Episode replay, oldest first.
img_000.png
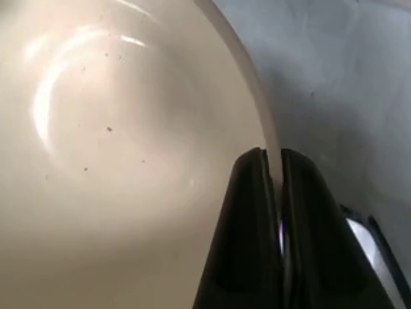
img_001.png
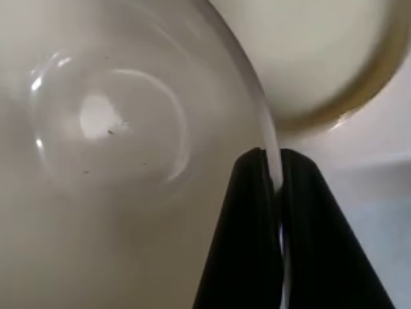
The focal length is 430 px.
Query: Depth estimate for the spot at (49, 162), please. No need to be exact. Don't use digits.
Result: eight inches
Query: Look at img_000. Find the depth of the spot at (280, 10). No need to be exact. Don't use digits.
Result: twenty-eight inches
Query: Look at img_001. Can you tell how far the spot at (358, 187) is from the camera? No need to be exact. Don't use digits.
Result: twenty-two inches
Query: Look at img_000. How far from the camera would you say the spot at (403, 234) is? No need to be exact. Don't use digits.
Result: twenty-six inches
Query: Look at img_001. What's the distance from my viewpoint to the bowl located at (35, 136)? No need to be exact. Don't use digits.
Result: eight inches
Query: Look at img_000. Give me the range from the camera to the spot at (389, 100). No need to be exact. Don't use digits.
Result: twenty-six inches
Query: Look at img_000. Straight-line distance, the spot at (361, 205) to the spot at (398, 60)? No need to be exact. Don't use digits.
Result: ten inches
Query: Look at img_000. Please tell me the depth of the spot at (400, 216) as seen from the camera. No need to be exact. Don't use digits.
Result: twenty-six inches
